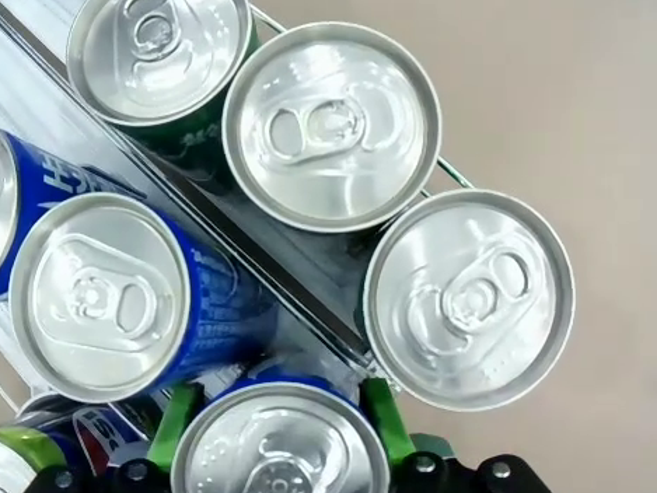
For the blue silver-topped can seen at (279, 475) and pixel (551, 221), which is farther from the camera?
pixel (551, 221)
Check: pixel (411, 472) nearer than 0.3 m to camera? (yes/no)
yes
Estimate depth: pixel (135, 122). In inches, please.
about 4.7 in
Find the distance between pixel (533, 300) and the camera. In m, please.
about 0.115 m
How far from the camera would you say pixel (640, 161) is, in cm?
about 26.1 cm
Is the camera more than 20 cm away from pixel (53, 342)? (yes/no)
no
